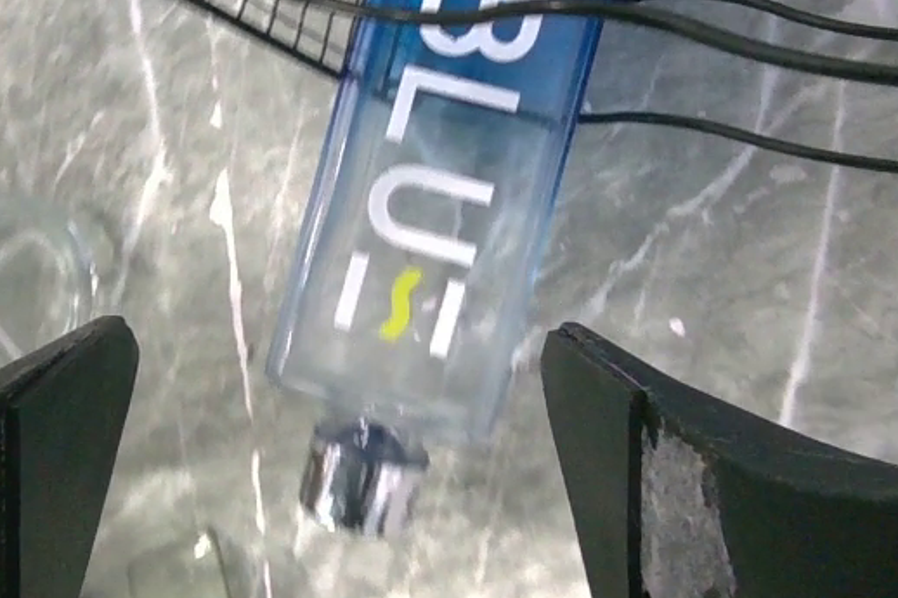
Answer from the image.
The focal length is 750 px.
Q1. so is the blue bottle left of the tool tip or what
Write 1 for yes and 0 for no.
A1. 0

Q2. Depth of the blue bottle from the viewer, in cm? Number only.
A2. 18.5

